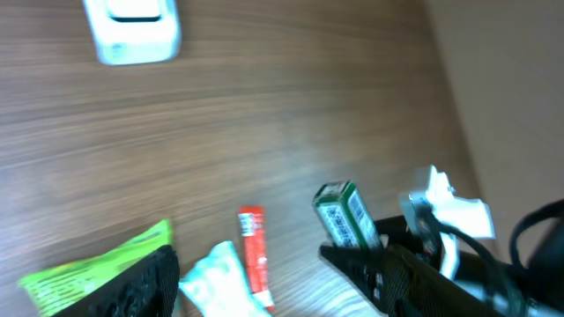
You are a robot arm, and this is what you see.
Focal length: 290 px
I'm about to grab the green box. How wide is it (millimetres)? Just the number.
40
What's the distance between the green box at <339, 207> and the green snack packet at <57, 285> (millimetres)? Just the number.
295
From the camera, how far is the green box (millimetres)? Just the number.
241
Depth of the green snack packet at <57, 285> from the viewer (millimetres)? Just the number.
289
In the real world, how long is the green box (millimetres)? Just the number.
63
